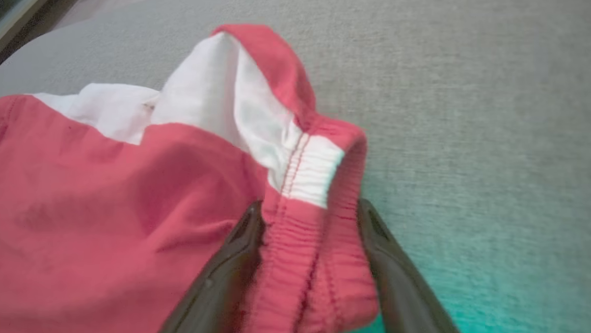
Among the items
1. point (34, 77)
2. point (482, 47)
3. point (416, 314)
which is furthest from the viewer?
point (34, 77)

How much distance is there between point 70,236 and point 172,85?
8.9 cm

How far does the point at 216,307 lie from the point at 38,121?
223 mm

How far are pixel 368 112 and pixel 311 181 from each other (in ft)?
0.169

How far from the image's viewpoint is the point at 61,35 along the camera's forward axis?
0.335 m

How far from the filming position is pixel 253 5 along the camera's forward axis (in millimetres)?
200

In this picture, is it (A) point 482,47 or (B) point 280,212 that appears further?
(A) point 482,47

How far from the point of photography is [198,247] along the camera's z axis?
0.093 metres

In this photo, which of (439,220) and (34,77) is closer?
(439,220)

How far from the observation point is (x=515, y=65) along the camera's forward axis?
106 mm

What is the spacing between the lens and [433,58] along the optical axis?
0.120 m

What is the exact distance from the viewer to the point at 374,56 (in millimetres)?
131

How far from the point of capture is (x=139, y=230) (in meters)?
0.102

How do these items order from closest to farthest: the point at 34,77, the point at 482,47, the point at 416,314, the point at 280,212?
the point at 416,314
the point at 280,212
the point at 482,47
the point at 34,77

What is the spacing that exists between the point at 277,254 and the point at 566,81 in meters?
0.134

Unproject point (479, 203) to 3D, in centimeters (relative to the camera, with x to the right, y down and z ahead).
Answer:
(6.5, 1.3, 8.4)

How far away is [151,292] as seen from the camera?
0.289 ft

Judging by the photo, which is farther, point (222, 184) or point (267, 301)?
point (222, 184)

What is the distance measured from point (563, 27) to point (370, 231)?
0.442 ft

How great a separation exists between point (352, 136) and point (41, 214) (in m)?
0.156

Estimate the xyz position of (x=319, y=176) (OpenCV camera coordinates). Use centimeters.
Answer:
(0.8, 0.3, 8.3)

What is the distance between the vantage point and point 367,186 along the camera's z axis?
0.098 metres

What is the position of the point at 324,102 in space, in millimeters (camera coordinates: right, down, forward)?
(14, -31, 125)
